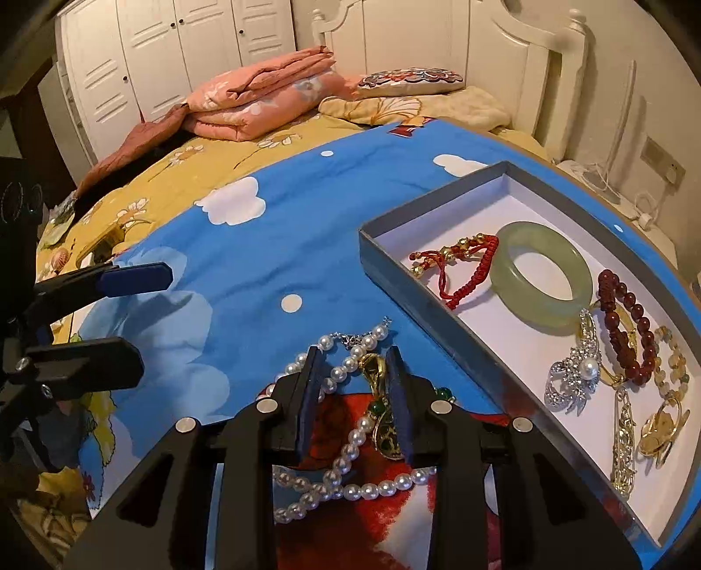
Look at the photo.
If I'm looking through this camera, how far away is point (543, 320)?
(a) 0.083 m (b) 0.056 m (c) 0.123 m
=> (c) 0.123 m
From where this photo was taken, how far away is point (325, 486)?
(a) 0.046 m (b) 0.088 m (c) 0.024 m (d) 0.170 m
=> (b) 0.088 m
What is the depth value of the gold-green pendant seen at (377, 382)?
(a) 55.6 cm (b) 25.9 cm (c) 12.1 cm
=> (c) 12.1 cm
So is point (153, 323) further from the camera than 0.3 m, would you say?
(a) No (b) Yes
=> (a) No
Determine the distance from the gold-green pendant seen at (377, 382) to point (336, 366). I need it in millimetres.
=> 21 mm
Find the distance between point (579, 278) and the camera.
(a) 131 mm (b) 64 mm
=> (a) 131 mm
